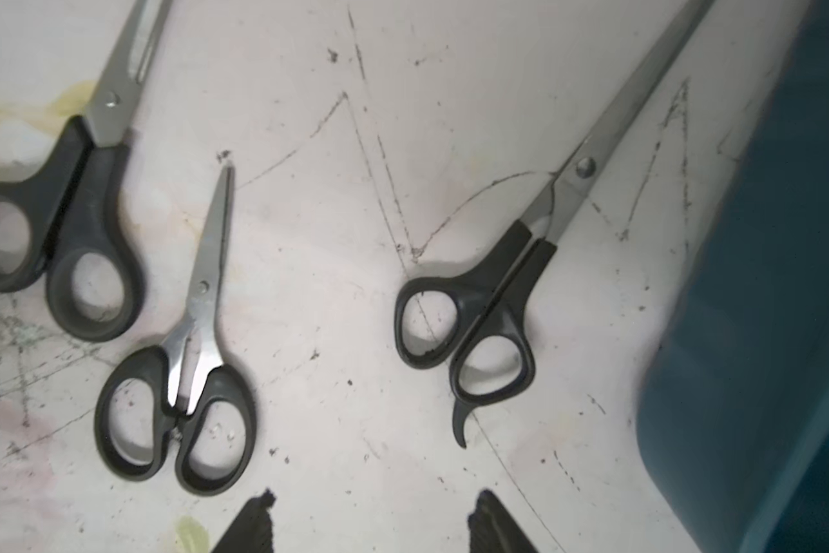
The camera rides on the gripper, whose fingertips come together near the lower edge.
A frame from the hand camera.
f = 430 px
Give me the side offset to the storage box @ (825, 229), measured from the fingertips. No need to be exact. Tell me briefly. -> From here, 11 cm right.
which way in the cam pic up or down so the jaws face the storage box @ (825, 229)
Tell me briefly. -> Up in the wrist-cam view.
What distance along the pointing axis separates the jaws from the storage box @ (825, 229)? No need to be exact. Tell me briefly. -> 3 cm.
